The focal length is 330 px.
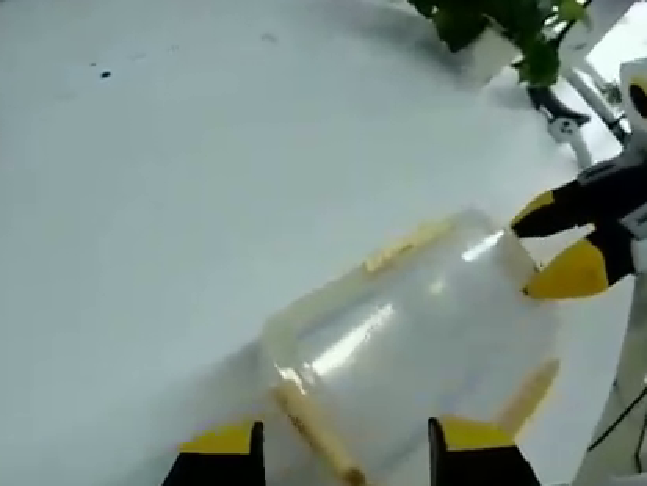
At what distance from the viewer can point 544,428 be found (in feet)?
0.692

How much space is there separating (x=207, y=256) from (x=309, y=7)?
0.491 m

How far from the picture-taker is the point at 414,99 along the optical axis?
0.391 metres

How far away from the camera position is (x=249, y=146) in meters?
0.259

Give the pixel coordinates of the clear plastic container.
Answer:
(419, 337)

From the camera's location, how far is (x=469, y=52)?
0.465m

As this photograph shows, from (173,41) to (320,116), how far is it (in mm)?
210

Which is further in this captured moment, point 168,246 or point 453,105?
point 453,105

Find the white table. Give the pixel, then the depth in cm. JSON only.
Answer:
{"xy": [74, 204], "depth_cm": 18.6}

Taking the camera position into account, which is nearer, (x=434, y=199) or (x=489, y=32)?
(x=434, y=199)

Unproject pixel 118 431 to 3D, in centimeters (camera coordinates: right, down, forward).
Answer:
(-11.4, 9.8, 13.3)

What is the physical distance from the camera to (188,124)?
0.251 meters

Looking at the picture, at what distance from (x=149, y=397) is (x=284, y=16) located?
50.0cm

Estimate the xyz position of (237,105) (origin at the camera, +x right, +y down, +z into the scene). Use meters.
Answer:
(-0.080, -0.126, 0.280)

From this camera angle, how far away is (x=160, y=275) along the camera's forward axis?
18.6cm

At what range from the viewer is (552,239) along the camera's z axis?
35.2cm

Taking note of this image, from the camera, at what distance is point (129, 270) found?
0.180 m

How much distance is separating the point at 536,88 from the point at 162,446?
878 mm

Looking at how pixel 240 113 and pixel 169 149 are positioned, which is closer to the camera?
pixel 169 149
